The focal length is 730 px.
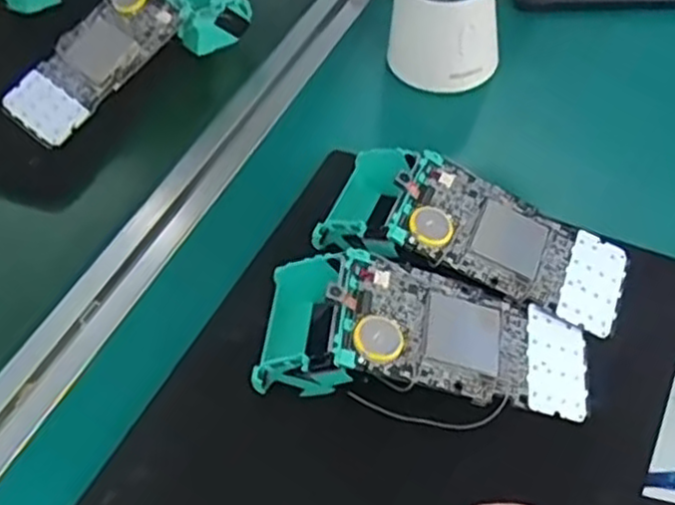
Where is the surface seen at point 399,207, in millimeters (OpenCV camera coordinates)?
(35, -24, 396)

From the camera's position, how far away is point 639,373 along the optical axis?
379mm

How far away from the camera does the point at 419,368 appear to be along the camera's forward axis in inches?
13.77

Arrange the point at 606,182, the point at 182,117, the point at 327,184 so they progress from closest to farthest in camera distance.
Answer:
the point at 327,184 → the point at 182,117 → the point at 606,182

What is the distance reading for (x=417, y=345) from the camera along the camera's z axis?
0.359m

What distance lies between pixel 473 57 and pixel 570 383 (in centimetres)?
25.5

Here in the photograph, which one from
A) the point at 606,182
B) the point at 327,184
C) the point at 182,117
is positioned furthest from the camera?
the point at 606,182

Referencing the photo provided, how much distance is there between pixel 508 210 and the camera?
1.362 feet

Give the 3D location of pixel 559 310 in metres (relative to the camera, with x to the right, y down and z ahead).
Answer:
(0.123, 0.032, 0.389)

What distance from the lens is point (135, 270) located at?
0.473 meters

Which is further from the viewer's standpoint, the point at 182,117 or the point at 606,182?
the point at 606,182

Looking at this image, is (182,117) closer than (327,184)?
No

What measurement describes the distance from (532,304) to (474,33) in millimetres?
208

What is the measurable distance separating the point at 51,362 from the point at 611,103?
53.9cm

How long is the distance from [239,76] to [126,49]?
10.7 centimetres

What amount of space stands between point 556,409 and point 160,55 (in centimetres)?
38.1

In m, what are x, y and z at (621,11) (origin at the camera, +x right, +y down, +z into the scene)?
(0.229, -0.193, 0.575)

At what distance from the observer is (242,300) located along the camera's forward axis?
0.430m

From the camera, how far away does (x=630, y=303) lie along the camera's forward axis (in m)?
0.400

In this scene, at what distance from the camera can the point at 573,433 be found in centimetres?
35.4

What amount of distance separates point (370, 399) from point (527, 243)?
13.0 centimetres

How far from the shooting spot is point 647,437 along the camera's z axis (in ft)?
1.176
